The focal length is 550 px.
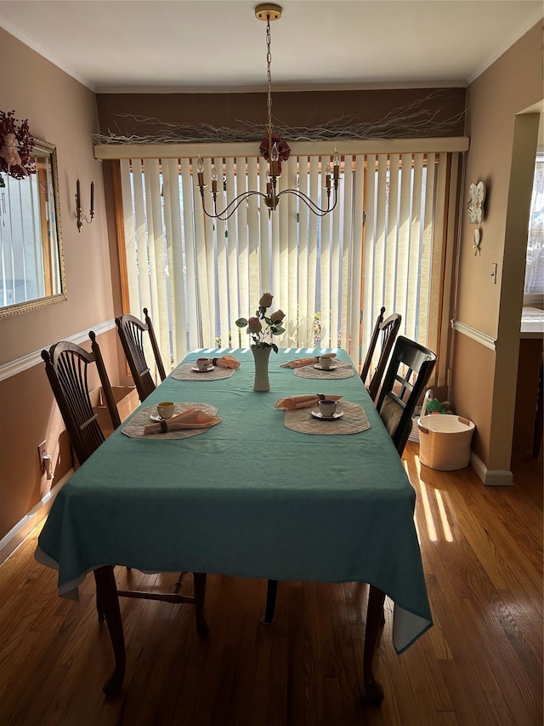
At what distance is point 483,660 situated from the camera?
1956 millimetres

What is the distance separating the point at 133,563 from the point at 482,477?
2.49 meters

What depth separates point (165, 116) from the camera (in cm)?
391

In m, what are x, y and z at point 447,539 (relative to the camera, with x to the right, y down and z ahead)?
(0.88, 0.89, 2.74)

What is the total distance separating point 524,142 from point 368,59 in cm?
107

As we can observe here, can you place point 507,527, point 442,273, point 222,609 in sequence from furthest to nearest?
point 442,273 > point 507,527 > point 222,609

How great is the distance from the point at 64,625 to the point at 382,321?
2.14 meters

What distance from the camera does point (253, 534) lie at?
1533 mm

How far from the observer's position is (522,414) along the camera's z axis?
3.73 metres

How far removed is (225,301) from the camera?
4.17 metres

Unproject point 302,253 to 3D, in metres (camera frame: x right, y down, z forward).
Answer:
(0.22, -0.82, 4.06)

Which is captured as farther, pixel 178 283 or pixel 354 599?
pixel 178 283

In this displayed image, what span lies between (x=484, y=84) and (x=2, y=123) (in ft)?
9.22

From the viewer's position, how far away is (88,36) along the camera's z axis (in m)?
2.87

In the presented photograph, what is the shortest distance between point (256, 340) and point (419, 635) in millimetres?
1373

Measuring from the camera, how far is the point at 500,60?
3.14 meters

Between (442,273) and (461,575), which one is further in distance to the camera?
(442,273)

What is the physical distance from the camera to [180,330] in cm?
422

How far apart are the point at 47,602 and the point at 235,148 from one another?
9.93ft

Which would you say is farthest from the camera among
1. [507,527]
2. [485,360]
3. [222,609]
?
[485,360]

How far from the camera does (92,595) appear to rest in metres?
2.31

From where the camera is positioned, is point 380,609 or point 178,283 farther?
point 178,283

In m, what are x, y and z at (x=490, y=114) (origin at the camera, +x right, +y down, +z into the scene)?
(1.33, -1.51, 3.33)
